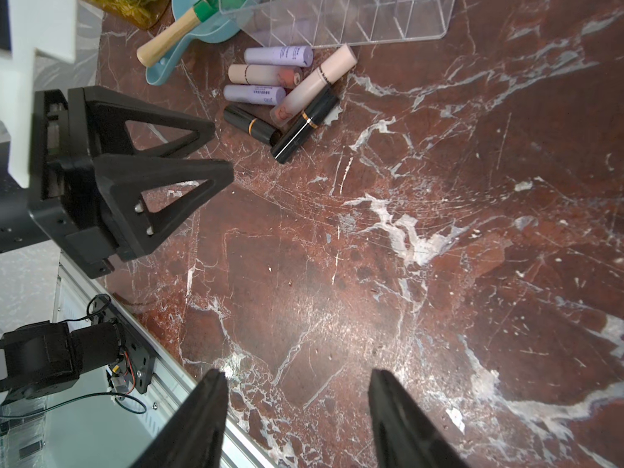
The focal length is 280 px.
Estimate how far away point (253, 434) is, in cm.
31.5
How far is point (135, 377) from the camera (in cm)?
43.6
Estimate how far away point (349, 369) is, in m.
0.251
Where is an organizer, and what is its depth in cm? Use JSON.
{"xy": [403, 7], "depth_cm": 22.5}
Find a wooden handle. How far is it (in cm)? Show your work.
Pixel: (154, 48)
Opposite edges: (140, 61), (197, 17)
Size in the image = √((197 − 140)² + (61 − 17)²) = 72 px
Physical size ≈ 8.7 cm
Depth = focal length × physical size ÷ size in the image = 280 × 8.7 ÷ 72 = 33.8 cm
